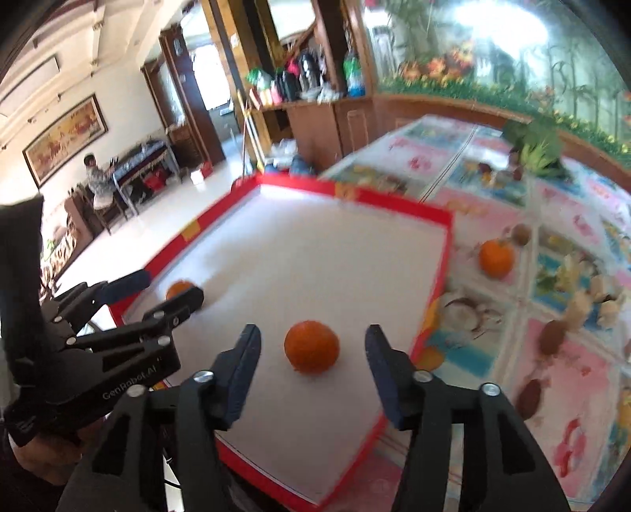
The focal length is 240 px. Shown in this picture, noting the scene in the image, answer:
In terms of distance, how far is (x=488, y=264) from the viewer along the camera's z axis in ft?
0.540

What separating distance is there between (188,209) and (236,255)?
7.888 ft

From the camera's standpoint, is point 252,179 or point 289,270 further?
point 252,179

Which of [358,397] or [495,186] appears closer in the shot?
[358,397]

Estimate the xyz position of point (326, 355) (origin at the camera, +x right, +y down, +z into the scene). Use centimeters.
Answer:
(0.8, 5.1, 13.4)

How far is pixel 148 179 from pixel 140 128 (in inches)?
52.99

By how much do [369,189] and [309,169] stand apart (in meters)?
1.459

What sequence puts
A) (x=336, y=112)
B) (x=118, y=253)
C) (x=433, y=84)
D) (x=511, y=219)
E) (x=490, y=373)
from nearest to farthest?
(x=490, y=373), (x=511, y=219), (x=433, y=84), (x=336, y=112), (x=118, y=253)

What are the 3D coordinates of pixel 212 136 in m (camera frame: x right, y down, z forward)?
(-1.434, -1.871, 2.920)

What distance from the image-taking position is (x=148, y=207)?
8.980ft

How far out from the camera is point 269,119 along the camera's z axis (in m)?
1.737

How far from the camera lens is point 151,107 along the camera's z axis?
3.052 meters

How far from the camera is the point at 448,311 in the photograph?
0.163 m

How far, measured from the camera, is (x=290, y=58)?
1390 millimetres

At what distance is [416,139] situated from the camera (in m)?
0.404

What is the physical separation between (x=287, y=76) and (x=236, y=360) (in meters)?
1.741

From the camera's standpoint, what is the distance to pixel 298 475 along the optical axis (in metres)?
0.100

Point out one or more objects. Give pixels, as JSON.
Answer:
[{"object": "small brown fruit", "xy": [523, 233]}, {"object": "colourful tablecloth", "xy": [572, 355]}]
